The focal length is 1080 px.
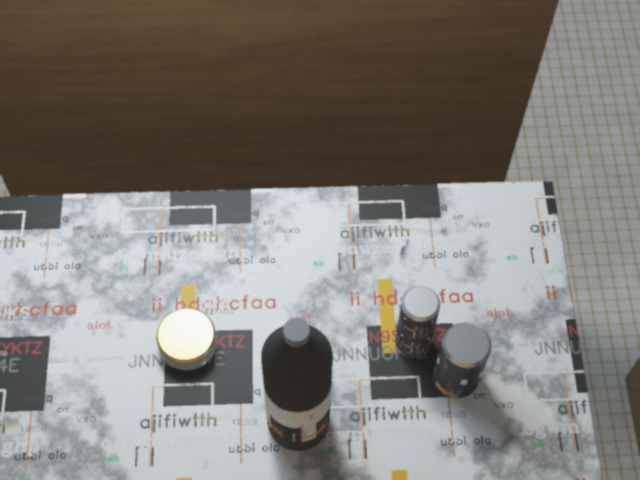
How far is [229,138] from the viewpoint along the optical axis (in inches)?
77.64

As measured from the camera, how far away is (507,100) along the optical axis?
1902 mm

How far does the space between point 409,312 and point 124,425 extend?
0.429m

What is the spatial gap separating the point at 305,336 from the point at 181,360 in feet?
1.114

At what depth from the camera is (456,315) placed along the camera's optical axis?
159.4cm

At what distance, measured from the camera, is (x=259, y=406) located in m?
1.523

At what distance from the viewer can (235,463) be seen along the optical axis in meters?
1.483

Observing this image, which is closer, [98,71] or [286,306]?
[286,306]

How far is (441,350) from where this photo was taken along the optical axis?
4.768 ft

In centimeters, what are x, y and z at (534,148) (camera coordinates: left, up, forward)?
(-56.0, 23.9, 281.7)

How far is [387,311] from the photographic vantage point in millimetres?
1596

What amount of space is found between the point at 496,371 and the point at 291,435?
1.055ft

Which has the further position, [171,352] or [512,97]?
[512,97]

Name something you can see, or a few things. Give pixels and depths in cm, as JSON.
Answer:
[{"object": "can", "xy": [417, 321], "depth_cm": 144.9}]

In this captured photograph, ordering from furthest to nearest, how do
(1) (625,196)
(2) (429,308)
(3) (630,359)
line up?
1. (1) (625,196)
2. (3) (630,359)
3. (2) (429,308)

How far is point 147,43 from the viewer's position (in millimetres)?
1729

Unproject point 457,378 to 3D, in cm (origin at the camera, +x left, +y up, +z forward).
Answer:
(-18.7, -18.8, 146.5)

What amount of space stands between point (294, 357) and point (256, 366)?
300 mm
